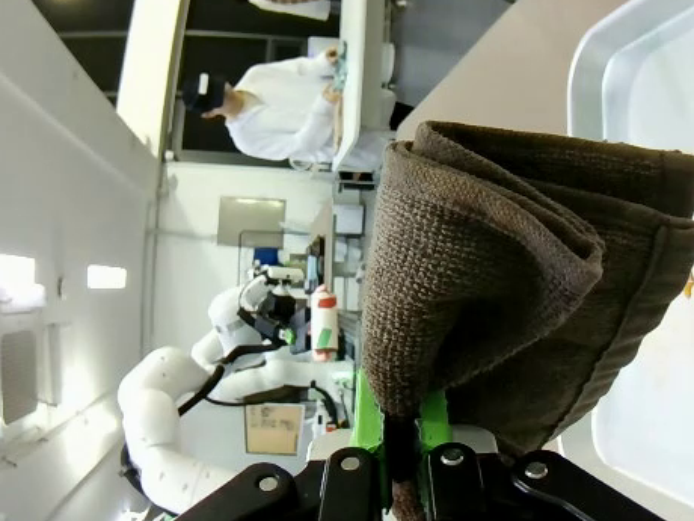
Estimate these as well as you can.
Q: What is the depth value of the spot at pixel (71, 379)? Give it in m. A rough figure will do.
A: 3.6
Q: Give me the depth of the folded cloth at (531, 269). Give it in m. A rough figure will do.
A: 0.1
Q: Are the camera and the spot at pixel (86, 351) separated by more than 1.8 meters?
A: yes
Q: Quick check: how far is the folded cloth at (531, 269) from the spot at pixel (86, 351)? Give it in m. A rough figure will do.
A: 4.3
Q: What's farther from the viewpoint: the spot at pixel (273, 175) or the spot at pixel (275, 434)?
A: spot at pixel (273, 175)
